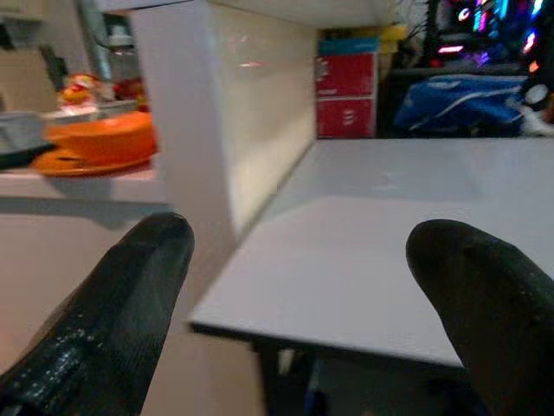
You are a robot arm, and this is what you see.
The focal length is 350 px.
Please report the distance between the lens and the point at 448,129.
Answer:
0.891 m
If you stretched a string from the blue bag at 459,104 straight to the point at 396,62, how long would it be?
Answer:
0.272 m
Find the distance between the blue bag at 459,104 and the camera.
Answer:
0.848 m
